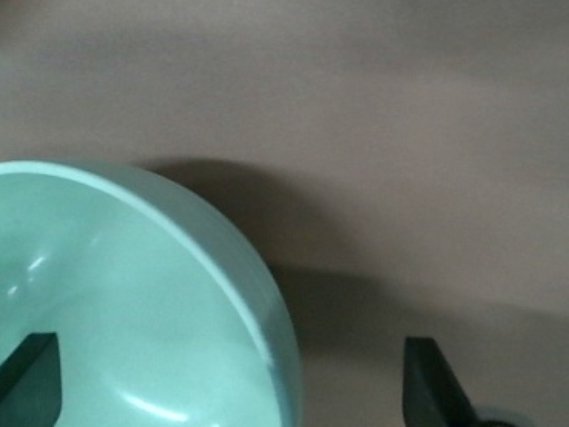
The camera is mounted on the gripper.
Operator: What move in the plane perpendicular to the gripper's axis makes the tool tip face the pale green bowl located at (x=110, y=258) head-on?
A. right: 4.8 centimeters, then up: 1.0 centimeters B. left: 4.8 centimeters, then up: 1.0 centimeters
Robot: B
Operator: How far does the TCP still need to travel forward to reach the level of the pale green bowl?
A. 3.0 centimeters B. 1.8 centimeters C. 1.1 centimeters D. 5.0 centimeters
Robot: D
